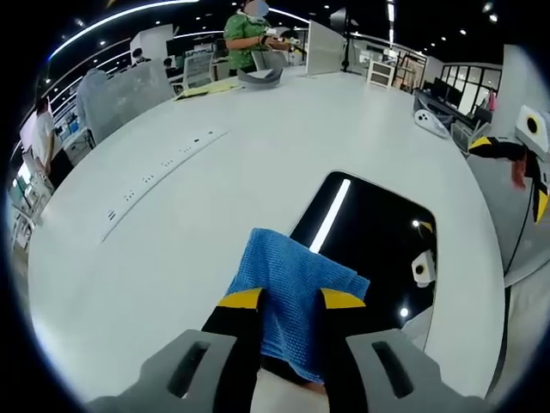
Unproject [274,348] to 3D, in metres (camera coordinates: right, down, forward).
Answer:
(-0.007, 0.089, 0.091)

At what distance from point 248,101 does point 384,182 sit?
16.63 inches

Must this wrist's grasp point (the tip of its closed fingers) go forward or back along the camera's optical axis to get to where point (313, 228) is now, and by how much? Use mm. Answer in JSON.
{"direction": "forward", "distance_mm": 48}

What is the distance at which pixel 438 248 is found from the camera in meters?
0.16

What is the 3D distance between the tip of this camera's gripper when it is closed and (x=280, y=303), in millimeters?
19

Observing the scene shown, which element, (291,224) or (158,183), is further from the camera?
(158,183)

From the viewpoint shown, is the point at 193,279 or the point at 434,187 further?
the point at 434,187

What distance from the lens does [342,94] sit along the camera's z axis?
0.56 m

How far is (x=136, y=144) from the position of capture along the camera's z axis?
0.32m

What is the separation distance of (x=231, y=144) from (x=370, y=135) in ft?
0.90

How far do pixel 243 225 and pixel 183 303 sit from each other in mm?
97

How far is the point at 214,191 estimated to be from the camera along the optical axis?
0.21 m

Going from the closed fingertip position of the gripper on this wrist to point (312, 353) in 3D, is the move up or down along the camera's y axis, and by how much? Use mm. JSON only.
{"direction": "down", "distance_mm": 37}

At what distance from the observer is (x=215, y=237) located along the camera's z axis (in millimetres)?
168

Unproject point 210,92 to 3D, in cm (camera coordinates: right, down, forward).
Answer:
(-30.0, -47.3, 57.6)

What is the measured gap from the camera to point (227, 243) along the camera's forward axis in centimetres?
16.5

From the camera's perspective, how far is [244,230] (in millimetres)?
175

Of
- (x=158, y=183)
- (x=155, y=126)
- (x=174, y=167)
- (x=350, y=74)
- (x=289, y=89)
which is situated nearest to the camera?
(x=158, y=183)

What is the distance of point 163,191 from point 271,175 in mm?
153

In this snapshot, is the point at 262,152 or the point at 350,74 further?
the point at 350,74

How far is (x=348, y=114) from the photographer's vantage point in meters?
0.40

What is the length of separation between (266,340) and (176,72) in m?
4.21

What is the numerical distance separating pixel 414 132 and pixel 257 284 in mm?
548

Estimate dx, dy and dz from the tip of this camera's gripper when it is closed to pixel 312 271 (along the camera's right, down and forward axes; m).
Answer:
(0.023, -0.005, 0.005)

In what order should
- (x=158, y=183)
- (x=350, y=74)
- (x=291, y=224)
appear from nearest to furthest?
(x=291, y=224)
(x=158, y=183)
(x=350, y=74)

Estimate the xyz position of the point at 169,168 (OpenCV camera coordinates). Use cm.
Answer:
(-18.5, -6.7, 24.2)

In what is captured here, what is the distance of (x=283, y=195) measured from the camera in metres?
0.21
